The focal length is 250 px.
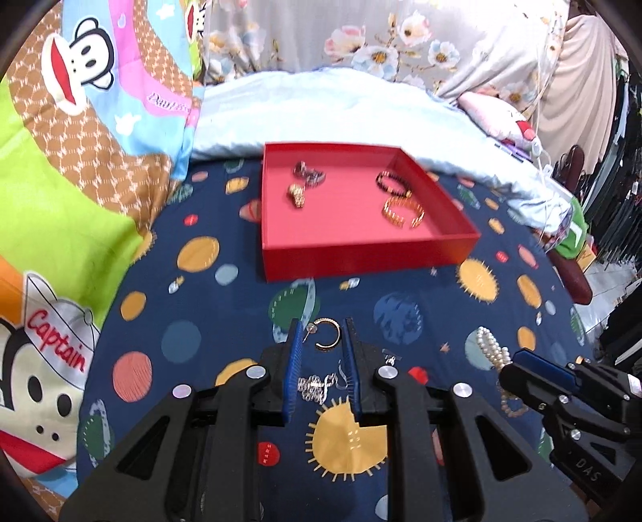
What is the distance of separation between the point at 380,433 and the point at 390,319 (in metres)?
0.11

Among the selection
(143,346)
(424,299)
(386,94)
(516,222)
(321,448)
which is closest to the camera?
(321,448)

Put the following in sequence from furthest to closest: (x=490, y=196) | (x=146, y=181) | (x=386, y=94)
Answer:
(x=386, y=94)
(x=490, y=196)
(x=146, y=181)

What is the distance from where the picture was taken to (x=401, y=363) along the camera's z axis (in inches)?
7.67

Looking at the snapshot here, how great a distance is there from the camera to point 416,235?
1.011 ft

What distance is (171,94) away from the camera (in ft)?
1.30

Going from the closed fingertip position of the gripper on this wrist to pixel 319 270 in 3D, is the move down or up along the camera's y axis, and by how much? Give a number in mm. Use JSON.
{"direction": "up", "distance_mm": 25}

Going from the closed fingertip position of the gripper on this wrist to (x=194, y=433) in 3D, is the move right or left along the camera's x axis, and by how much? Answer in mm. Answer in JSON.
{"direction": "left", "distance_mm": 39}

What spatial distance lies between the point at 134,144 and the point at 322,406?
45.4 centimetres

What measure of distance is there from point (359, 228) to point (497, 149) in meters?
0.79

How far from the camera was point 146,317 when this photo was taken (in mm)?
194

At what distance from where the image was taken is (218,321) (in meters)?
0.20

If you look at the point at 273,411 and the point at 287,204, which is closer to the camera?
the point at 273,411

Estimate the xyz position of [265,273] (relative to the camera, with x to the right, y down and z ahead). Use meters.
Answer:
(-0.052, 0.012, 0.228)

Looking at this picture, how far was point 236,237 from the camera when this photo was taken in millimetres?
276

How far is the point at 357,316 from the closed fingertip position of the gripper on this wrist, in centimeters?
10.0

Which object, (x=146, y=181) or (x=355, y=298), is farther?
(x=146, y=181)

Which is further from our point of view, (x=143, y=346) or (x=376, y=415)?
(x=143, y=346)

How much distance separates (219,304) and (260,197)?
0.573 ft

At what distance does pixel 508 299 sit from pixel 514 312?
2.1 cm

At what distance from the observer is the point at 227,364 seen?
0.18 m

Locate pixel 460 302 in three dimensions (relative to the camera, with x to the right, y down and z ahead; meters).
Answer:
(0.156, 0.046, 0.242)

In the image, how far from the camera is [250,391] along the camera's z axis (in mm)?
69

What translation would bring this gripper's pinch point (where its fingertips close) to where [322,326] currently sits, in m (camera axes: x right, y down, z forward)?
(0.002, 0.023, 0.083)

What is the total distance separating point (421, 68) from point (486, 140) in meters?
0.50

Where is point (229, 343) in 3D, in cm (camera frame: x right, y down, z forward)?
(-7.8, 7.0, 19.2)

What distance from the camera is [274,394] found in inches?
2.79
